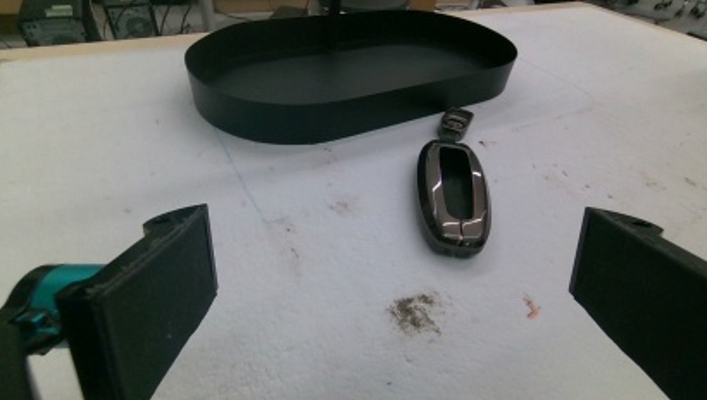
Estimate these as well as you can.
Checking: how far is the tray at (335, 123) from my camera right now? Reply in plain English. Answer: In this image, the depth of the tray at (335, 123) is roughly 25.2 cm.
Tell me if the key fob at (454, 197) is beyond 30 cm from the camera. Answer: no
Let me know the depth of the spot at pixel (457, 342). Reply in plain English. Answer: Judging by eye, the spot at pixel (457, 342) is 15.9 cm from the camera.
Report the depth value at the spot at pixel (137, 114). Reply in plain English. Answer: The camera sees the spot at pixel (137, 114) at a depth of 26.7 cm.
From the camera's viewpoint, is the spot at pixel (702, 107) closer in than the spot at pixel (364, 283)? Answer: no
